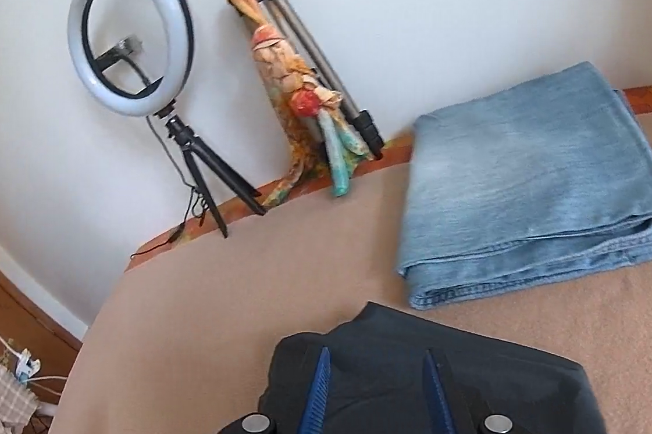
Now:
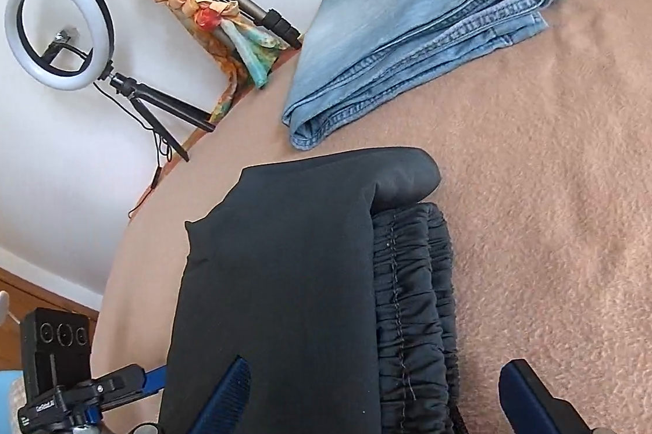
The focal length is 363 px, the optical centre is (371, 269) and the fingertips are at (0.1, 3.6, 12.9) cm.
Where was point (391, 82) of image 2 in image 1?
[528, 274]
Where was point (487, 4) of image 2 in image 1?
[632, 229]
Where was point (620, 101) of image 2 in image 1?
out of view
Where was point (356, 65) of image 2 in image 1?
[497, 246]
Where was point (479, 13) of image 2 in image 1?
[624, 237]
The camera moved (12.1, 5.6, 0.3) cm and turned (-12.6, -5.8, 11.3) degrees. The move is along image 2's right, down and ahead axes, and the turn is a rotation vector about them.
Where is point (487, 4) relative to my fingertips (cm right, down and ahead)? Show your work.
In image 1: (632, 229)
Lens distortion: too large to triangulate
Estimated depth ≈ 17.6 cm
Right of the camera ≈ 7.4 cm
Down from the camera ≈ -17.0 cm
From the fingertips = (right, down, depth) − fingertips = (7.4, -17.0, 17.6) − (0.1, 3.6, 12.9) = (7.3, -20.6, 4.7) cm
Is that point where the fingertips would close? no
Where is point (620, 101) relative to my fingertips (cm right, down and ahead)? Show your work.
In image 1: out of view, so can't triangulate
Estimated depth ≈ 13.3 cm
Right of the camera ≈ 12.4 cm
Down from the camera ≈ -8.3 cm
From the fingertips = (right, down, depth) − fingertips = (12.4, -8.3, 13.3) − (0.1, 3.6, 12.9) = (12.3, -11.9, 0.4) cm
Is that point where the fingertips would close? no
